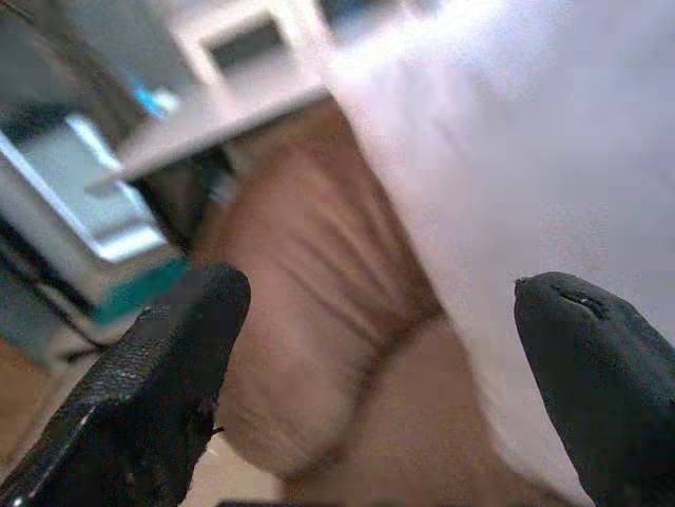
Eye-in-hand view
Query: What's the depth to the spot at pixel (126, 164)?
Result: Roughly 83.8 centimetres.
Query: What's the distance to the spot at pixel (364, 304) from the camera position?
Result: Roughly 62.8 centimetres.
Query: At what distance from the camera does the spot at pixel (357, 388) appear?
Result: Roughly 61.5 centimetres.
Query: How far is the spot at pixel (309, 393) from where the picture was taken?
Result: Roughly 53.8 centimetres.
